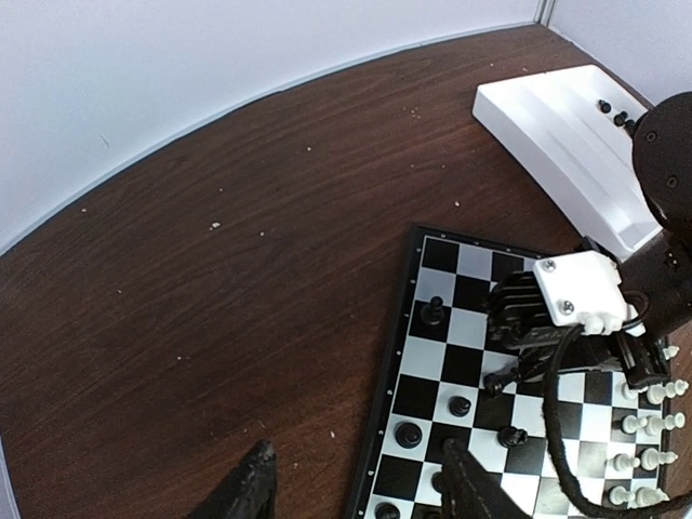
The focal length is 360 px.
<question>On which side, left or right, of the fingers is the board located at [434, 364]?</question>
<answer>right</answer>
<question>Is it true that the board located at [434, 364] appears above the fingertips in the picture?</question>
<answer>yes</answer>
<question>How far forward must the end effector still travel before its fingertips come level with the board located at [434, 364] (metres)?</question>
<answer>0.156 metres</answer>
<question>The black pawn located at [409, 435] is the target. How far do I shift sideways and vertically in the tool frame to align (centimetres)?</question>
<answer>right 3.7 centimetres, down 12.4 centimetres</answer>
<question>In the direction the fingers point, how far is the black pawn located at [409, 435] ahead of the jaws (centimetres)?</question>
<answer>11.2 centimetres</answer>
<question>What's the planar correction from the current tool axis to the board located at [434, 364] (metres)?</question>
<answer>right 0.058 metres, down 0.093 metres</answer>
